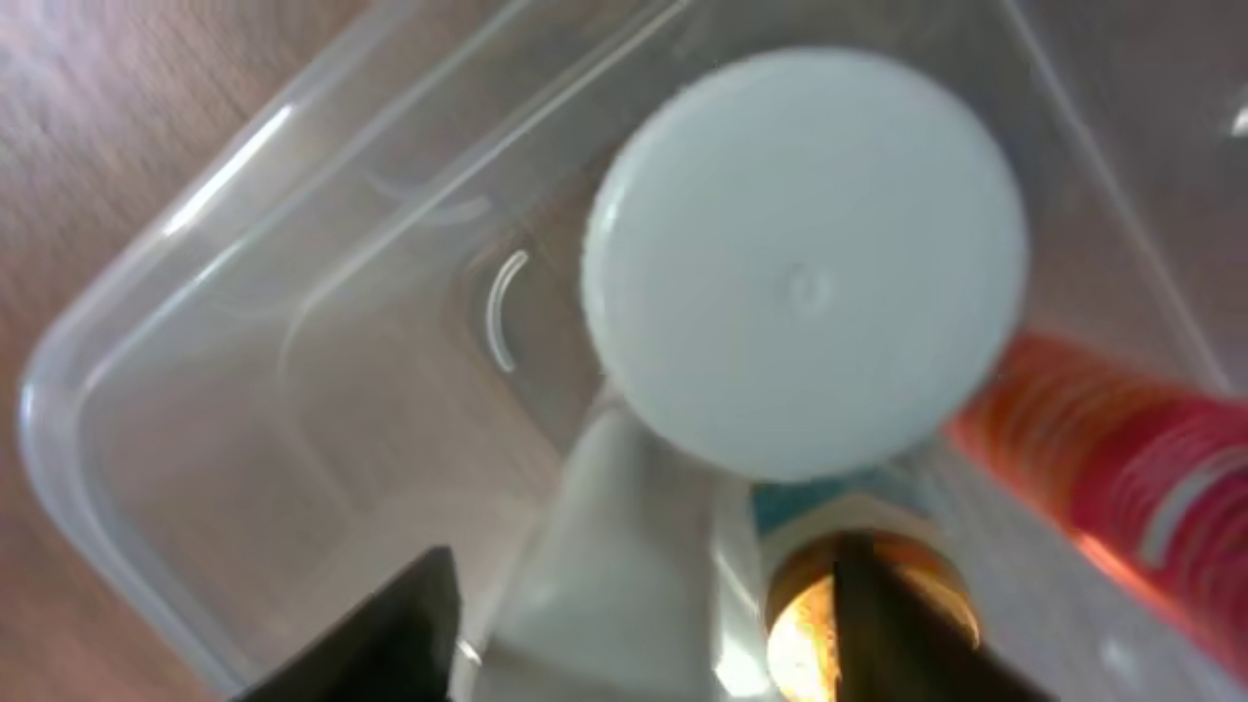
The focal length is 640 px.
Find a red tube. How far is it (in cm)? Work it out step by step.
Position in the image: (1112, 468)
Edges: (1092, 559), (1222, 398)
Apparent span = sqrt((1222 - 1092)^2 + (559 - 398)^2) = 207 px
Actual span: about 2.5 cm
Distance from the camera = focal length * actual span / apparent span = 640 * 2.5 / 207 = 7.7 cm
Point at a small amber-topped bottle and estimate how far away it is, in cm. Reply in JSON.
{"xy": [802, 638], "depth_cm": 11.9}
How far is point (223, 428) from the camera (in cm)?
18.4
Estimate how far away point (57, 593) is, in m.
0.207
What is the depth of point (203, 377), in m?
0.180
